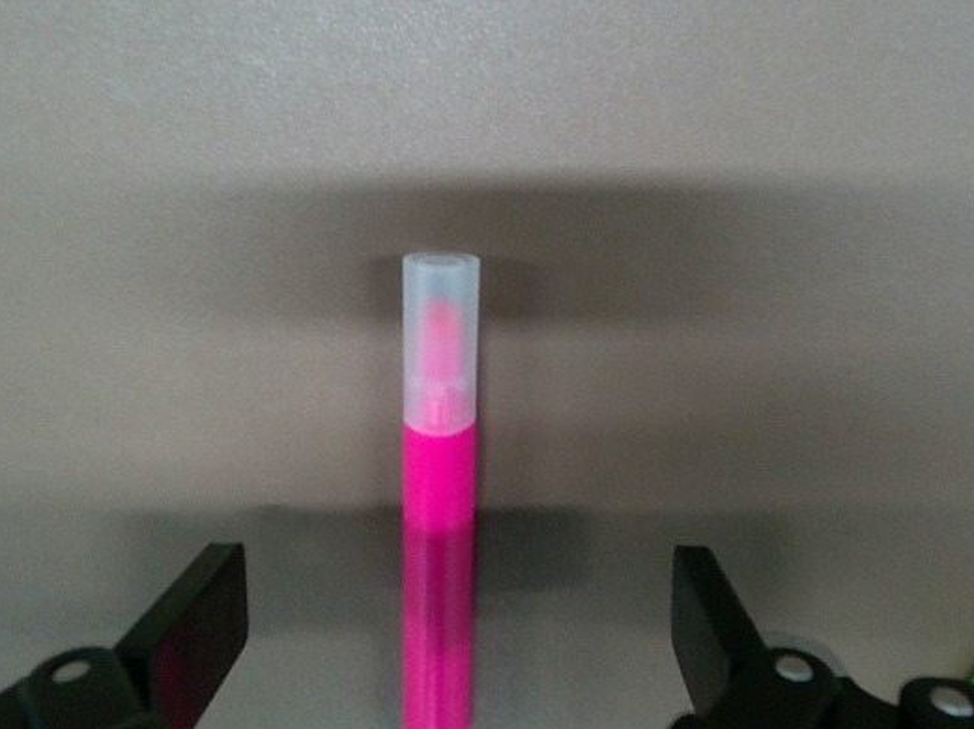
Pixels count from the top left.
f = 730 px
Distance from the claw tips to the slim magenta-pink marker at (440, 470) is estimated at 3 cm.
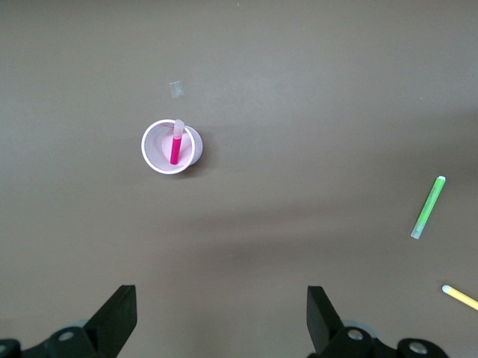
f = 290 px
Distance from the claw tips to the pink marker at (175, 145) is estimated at 38 cm.
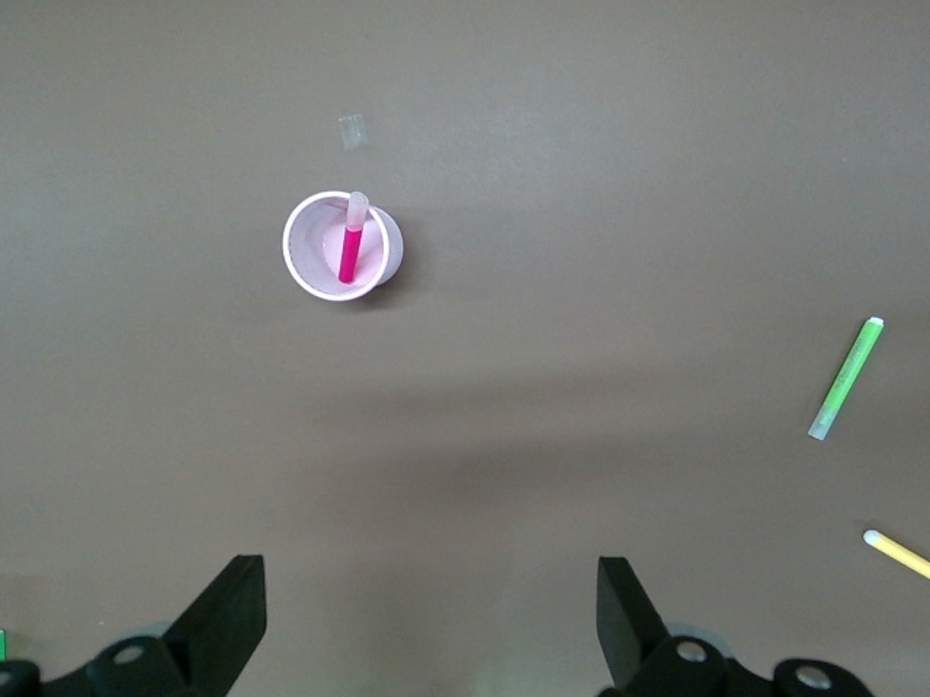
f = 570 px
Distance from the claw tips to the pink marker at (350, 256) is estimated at 39 cm.
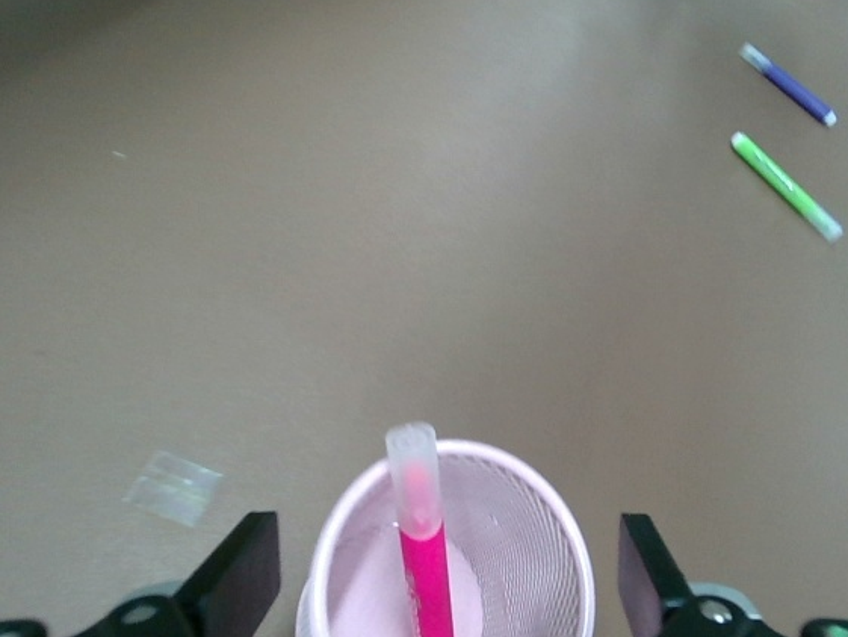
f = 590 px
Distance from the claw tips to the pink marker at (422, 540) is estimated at 4 cm.
